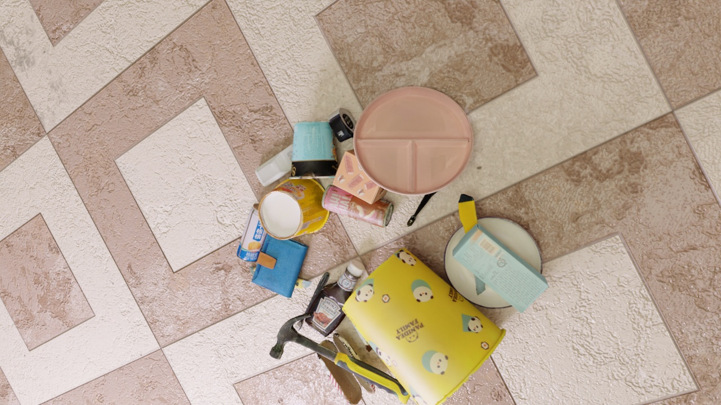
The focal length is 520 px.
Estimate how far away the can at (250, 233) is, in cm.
121.3
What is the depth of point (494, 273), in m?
0.957
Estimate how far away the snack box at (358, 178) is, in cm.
106.9
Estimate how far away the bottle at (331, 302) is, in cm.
117.8
